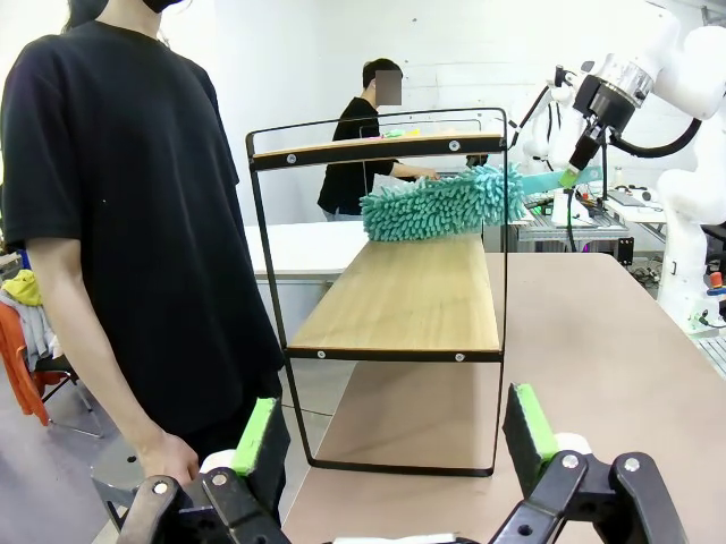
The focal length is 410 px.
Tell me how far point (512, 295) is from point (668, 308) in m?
0.455

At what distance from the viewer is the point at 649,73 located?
41.8 centimetres

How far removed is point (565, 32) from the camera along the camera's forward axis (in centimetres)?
270.9

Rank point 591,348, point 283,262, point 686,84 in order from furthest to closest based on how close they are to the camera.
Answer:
point 283,262, point 591,348, point 686,84

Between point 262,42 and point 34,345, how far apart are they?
6.595ft

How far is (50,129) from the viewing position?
1.051ft

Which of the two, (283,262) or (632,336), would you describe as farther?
(283,262)

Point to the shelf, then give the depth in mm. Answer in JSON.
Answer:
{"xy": [408, 295], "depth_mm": 473}

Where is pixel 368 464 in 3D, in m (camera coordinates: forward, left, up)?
(0.440, 0.005, -0.197)

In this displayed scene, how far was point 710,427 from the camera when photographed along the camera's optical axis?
1.255 ft

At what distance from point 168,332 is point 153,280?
2.86 inches

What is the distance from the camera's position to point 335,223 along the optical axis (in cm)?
167.9

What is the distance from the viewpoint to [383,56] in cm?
306.4

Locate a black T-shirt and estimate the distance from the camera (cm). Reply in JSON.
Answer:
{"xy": [126, 227], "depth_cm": 42.9}

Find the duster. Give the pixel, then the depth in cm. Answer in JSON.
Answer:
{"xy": [442, 204], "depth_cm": 65.0}

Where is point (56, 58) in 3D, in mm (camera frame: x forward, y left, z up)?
(306, 359, 265)

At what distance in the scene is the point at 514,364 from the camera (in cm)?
59.9

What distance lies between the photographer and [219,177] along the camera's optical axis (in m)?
0.601

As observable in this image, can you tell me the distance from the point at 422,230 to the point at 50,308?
0.561 metres
